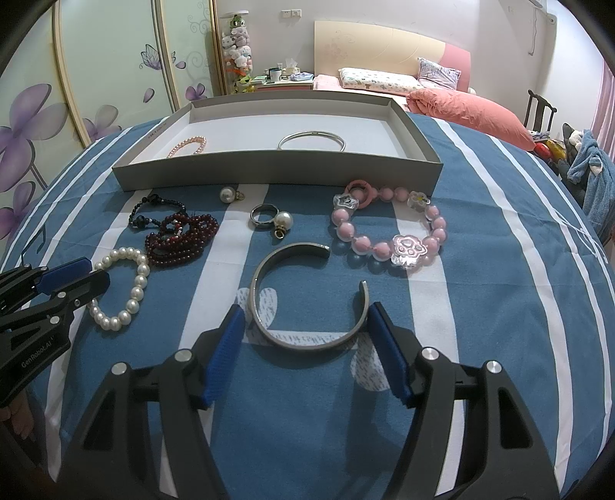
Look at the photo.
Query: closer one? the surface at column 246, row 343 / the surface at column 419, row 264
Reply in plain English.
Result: Measured from the camera, the closer of the surface at column 246, row 343 and the surface at column 419, row 264 is the surface at column 246, row 343.
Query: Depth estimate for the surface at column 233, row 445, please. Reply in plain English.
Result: From where the picture was taken, the surface at column 233, row 445 is about 8 cm away.
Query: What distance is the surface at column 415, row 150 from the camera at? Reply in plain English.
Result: The range from the camera to the surface at column 415, row 150 is 21 cm.
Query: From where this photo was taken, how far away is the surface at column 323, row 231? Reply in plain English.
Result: From where the picture was taken, the surface at column 323, row 231 is about 16 cm away.
